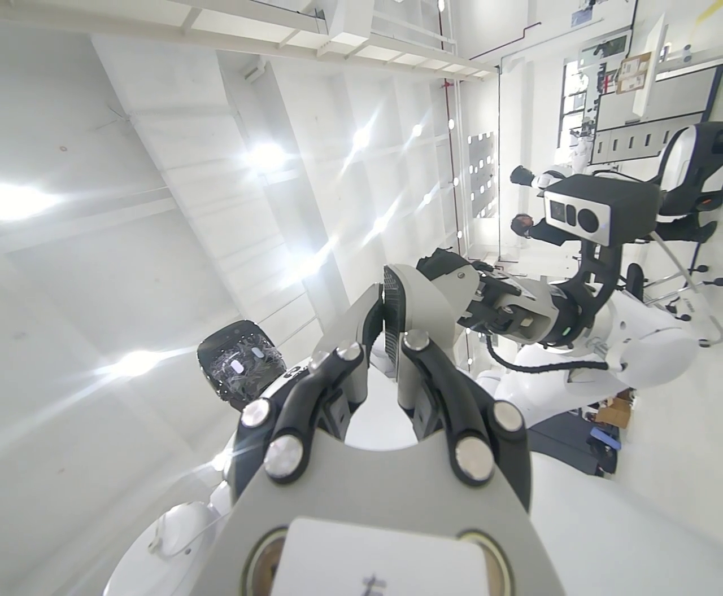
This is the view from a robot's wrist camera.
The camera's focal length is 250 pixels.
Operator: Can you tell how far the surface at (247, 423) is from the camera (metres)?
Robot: 0.064
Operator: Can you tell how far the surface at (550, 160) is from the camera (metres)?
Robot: 5.971
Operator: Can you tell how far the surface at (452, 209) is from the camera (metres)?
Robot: 7.269
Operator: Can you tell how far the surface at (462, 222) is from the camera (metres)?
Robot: 7.448
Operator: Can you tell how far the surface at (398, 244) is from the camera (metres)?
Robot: 6.031
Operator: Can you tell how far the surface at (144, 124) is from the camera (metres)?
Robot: 2.893
